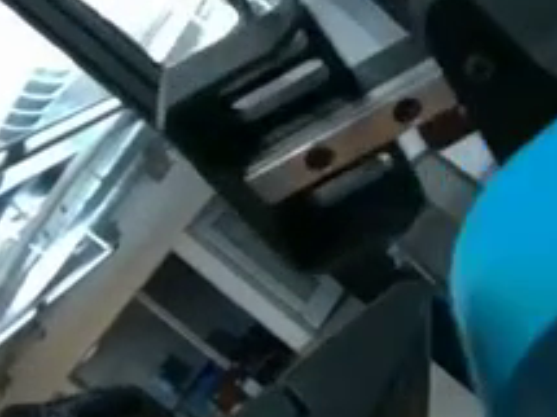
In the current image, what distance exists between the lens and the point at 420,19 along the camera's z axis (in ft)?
0.462

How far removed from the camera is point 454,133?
0.565ft

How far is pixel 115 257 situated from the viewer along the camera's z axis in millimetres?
5504

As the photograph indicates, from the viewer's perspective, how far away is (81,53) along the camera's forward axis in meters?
0.680

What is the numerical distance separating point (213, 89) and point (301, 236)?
1.62 inches

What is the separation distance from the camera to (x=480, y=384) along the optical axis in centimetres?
10.3

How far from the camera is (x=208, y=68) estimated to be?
0.533 feet

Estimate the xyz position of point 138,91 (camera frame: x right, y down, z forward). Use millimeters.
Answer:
(-104, -91, 679)

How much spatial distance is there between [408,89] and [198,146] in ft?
0.137

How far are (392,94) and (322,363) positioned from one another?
0.307 ft

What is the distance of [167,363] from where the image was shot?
561.1 cm

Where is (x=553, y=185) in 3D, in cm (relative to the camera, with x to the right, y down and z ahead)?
(3.3, -0.3, 9.7)

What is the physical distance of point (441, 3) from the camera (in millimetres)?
138

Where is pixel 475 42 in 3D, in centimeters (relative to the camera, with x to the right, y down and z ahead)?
(3.4, -2.9, 14.1)

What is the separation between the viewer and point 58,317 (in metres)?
5.588
